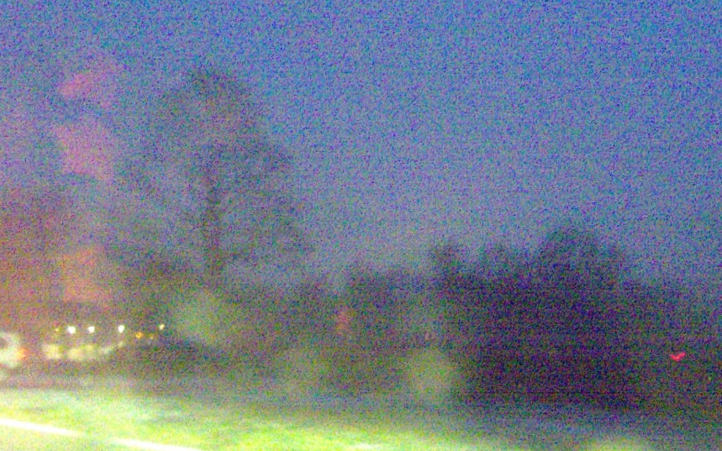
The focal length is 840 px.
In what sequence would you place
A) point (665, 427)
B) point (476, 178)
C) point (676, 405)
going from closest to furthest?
1. point (476, 178)
2. point (665, 427)
3. point (676, 405)

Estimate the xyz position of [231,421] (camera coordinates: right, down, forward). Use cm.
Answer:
(-232, 348, 1549)

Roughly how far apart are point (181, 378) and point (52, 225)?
33.3 feet

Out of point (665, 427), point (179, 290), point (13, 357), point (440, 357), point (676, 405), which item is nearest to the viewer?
point (665, 427)

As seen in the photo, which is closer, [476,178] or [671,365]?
[476,178]

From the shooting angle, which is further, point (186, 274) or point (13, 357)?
point (186, 274)

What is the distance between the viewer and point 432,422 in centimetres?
1601

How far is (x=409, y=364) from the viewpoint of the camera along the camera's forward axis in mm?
28434

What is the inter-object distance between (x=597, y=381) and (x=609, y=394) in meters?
1.26

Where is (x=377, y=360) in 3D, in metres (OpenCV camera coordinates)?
(0.66, 4.86, 30.85)

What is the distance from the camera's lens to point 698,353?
19.7 m

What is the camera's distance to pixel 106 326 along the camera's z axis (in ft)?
141

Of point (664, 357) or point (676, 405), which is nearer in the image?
point (676, 405)

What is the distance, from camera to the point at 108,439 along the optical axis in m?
10.8

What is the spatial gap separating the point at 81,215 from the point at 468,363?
22.4 metres

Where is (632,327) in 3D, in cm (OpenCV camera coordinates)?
(773, 281, 2301)

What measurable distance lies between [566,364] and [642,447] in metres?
14.4

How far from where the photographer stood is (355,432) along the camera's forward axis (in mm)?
12604

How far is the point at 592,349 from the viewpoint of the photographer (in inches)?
1020

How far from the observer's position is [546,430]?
14438mm

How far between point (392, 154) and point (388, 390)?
86.3ft

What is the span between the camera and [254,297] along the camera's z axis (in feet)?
161

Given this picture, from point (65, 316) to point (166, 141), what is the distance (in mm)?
13282
